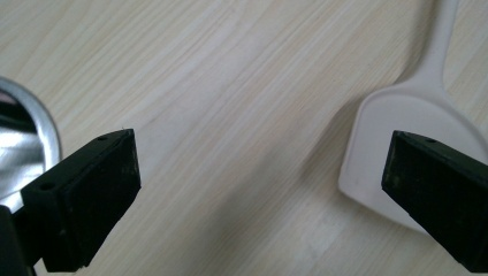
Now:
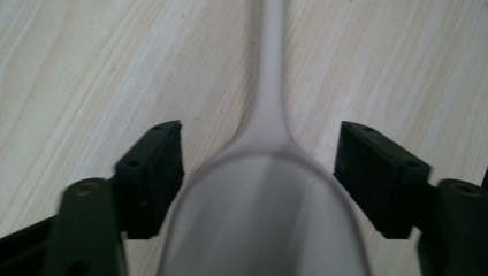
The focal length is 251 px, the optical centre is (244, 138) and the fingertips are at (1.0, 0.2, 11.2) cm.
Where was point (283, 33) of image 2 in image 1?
[455, 12]
